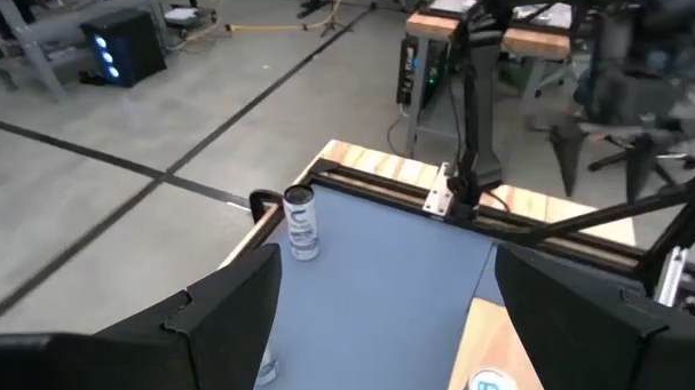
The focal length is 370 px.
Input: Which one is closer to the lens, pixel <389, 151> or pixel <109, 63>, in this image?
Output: Pixel <389, 151> sits closer.
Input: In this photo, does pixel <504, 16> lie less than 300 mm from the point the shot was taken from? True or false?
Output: False
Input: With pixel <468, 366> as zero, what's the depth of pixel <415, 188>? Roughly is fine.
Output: It's 332 mm deeper.
